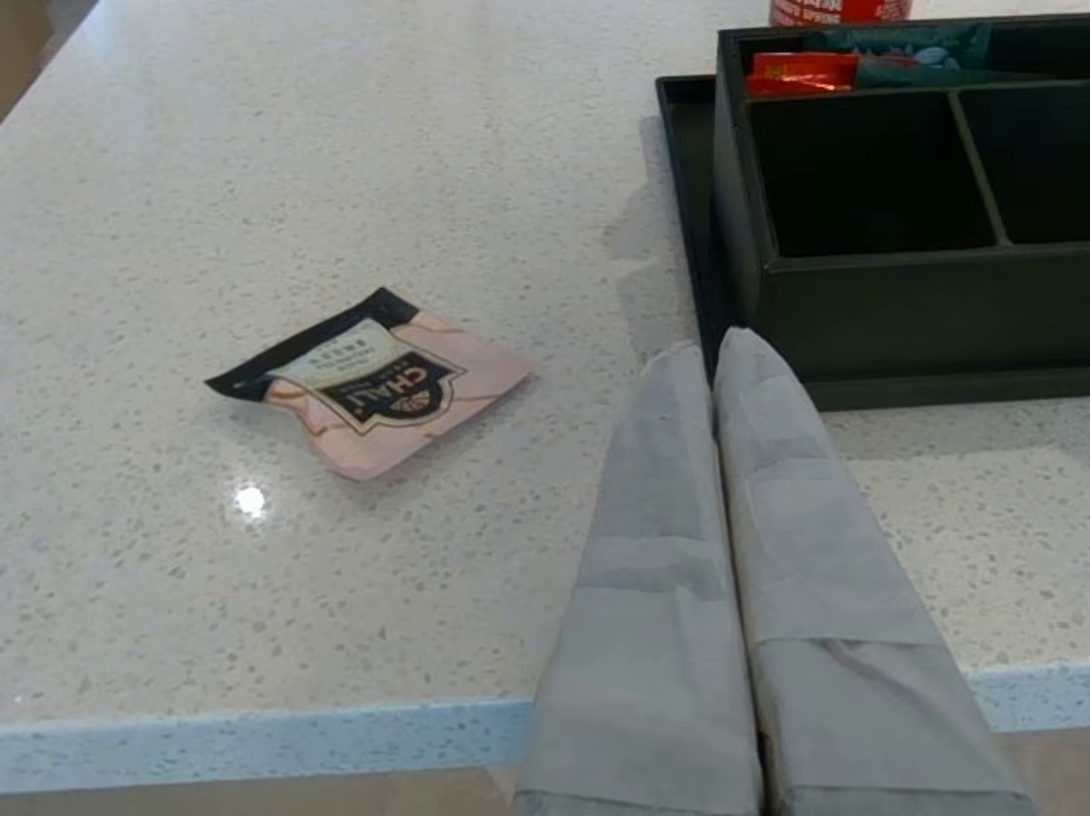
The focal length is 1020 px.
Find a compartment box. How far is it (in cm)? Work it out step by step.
Pixel: (971, 227)
Endpoints: (972, 85), (983, 365)
Apparent span = sqrt((983 - 972)**2 + (365 - 85)**2) = 280 px
Real span ~ 10.7 cm
Distance from the camera = focal length * real span / apparent span = 1020 * 10.7 / 280 = 39.0 cm
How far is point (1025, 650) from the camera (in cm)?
30.3
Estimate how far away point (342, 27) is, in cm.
63.3
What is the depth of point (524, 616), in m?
0.317
